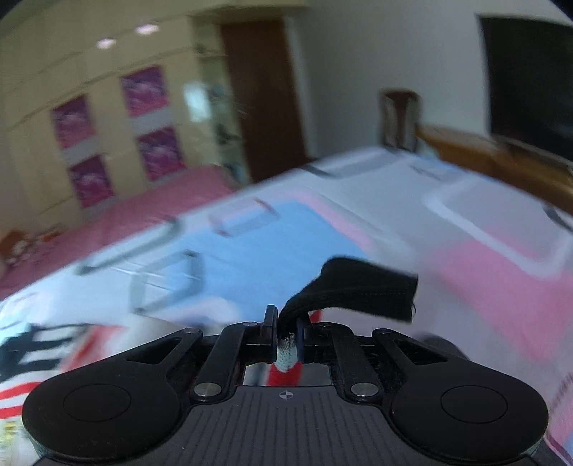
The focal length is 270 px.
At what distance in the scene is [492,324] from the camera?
7.50 inches

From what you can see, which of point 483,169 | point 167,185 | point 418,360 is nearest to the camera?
point 418,360

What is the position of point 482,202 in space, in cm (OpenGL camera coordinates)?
(32.3, 7.6, -35.6)

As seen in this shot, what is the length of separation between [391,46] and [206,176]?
1739mm

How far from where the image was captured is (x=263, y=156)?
3108mm

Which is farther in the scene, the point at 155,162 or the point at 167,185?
the point at 155,162

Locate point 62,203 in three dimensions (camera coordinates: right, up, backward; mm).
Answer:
(-2195, 433, -1895)

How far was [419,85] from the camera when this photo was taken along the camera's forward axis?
1.51 m

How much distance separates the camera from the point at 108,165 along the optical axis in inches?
78.88

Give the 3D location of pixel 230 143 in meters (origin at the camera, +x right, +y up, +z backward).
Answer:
(-0.623, 1.128, -2.693)

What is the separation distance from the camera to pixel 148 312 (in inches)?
12.04

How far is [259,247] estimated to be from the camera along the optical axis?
382mm

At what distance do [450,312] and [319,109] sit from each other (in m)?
3.15

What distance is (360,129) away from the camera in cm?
237.4

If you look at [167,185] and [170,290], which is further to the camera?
[167,185]

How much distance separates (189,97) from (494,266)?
260.6cm

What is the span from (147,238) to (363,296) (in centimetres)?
50.7

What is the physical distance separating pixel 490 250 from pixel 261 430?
0.35 m

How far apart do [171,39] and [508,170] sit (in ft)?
8.96

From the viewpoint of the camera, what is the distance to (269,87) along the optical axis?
2770mm

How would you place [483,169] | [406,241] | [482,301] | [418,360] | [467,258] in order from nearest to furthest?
[418,360] < [482,301] < [467,258] < [406,241] < [483,169]

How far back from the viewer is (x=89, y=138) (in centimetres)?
180.4

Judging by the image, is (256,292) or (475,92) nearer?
(256,292)
